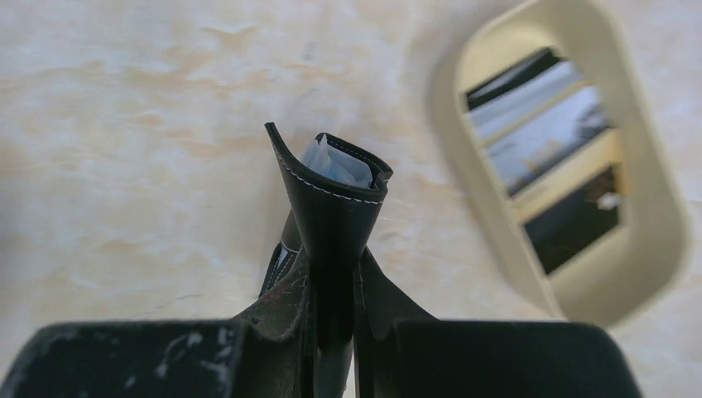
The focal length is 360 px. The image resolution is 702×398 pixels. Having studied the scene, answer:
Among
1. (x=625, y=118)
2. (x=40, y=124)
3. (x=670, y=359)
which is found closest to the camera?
(x=40, y=124)

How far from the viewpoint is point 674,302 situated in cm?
27.0

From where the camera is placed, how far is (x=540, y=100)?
0.215m

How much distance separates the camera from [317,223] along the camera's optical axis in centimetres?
10.6

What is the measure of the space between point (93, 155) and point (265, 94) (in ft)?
0.310

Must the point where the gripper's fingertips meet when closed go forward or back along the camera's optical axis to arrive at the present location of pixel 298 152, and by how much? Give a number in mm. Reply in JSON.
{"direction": "forward", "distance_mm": 56}

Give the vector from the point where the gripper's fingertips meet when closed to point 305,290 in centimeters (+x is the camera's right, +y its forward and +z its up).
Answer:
(-0.8, -5.5, -0.3)

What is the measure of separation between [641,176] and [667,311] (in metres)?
0.125

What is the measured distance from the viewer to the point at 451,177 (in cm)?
22.4

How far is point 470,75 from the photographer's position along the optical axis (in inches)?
8.47

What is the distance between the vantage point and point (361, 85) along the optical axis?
207mm

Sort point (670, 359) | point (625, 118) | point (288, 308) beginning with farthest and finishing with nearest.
point (670, 359), point (625, 118), point (288, 308)

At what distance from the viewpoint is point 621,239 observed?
24.5cm

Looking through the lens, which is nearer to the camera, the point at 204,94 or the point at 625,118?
the point at 204,94

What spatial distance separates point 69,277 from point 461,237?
226mm

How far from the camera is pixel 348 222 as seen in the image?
0.105 meters

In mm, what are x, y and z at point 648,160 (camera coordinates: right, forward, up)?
(180, 214, 25)

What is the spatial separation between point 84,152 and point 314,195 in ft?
0.507

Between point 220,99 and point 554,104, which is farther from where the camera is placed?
point 554,104

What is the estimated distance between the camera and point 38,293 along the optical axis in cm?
18.7

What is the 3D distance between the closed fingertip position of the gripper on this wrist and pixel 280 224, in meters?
0.069

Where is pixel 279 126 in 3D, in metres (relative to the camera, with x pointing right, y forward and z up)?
(-0.040, 0.201, 0.042)

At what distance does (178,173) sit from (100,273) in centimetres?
6.8

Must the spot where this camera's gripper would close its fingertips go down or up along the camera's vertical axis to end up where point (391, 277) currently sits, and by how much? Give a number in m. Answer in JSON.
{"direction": "down", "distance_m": 0.027}

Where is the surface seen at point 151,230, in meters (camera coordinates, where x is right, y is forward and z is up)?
(-0.109, 0.194, -0.016)

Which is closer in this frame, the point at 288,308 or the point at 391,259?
the point at 288,308

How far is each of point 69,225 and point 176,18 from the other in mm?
123
